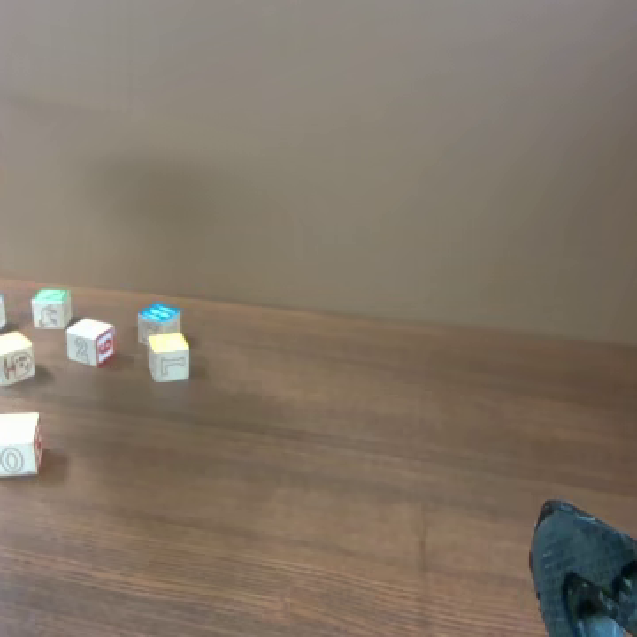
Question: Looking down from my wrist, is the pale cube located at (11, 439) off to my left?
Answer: Yep.

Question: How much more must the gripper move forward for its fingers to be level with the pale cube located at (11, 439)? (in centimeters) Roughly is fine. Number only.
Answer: 22

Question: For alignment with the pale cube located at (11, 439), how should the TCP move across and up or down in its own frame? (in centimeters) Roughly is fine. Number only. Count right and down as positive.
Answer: [-16, 15]

